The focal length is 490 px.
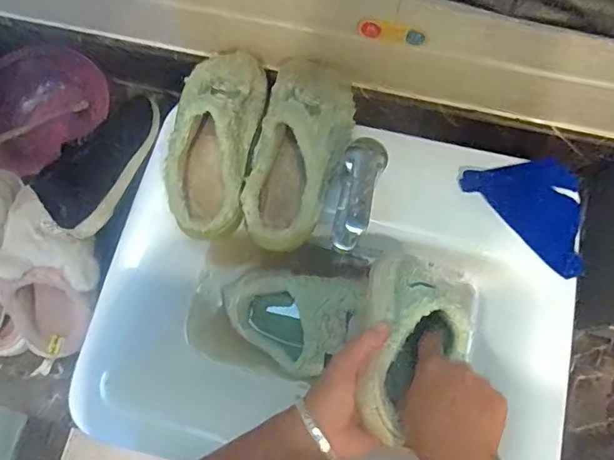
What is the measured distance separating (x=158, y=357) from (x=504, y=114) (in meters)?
0.525

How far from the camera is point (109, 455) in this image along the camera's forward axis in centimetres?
52.7

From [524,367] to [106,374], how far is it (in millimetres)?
480

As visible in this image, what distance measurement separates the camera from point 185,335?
61.1 centimetres

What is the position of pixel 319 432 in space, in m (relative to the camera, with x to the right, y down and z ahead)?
(0.010, 0.166, 0.400)

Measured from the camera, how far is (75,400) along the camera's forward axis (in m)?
0.533

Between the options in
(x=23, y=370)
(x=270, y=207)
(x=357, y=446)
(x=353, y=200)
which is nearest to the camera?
(x=357, y=446)

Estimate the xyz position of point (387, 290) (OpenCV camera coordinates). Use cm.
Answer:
(8.0, 5.9, 48.2)

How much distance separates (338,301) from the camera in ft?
2.049

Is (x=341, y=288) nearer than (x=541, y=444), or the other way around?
(x=541, y=444)

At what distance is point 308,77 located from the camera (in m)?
0.596

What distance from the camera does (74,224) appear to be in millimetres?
549

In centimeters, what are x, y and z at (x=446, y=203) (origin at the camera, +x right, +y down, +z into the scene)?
(17.4, -3.3, 61.0)

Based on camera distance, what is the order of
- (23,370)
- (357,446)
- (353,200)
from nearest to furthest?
(357,446)
(353,200)
(23,370)

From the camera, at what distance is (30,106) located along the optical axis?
0.725 meters

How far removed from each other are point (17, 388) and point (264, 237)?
14.85 inches

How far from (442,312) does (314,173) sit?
20.6 centimetres

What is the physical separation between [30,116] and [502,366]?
29.00 inches

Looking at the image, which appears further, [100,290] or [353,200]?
[100,290]

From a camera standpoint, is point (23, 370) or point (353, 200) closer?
point (353, 200)

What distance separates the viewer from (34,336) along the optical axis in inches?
23.81

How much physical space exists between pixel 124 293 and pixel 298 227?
0.737ft

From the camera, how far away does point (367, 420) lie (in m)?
0.404
